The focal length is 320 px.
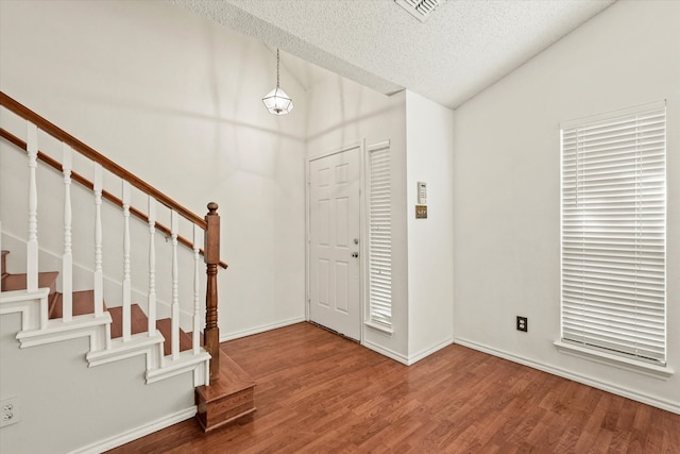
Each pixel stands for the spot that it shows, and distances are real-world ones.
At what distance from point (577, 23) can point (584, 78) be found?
44cm

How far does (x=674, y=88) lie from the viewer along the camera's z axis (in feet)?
7.22

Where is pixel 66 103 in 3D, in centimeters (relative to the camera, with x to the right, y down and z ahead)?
(-228, -103, 267)

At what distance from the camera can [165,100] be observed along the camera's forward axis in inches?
124

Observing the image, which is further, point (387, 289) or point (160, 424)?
point (387, 289)

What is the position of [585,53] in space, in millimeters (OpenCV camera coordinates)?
(1966, -1385, 2562)

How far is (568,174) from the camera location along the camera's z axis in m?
2.66

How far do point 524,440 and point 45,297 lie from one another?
2.83 m

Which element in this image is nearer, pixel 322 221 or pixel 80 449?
pixel 80 449

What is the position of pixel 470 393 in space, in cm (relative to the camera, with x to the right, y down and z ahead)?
(100, 128, 246)

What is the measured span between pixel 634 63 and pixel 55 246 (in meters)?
4.68

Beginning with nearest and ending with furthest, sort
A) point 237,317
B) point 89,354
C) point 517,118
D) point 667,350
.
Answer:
point 89,354 → point 667,350 → point 517,118 → point 237,317

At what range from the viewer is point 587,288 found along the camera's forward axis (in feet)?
8.48

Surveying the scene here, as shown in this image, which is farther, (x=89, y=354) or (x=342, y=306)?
(x=342, y=306)

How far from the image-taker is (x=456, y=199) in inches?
135

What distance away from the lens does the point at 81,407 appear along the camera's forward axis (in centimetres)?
180

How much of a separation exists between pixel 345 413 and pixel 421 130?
2487 millimetres

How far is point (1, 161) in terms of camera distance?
2457 millimetres

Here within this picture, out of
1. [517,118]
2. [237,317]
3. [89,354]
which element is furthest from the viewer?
[237,317]

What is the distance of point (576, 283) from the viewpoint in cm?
264

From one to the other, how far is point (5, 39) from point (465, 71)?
3.68 metres

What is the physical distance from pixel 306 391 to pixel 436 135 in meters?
2.63

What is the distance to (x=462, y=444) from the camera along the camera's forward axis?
75.1 inches
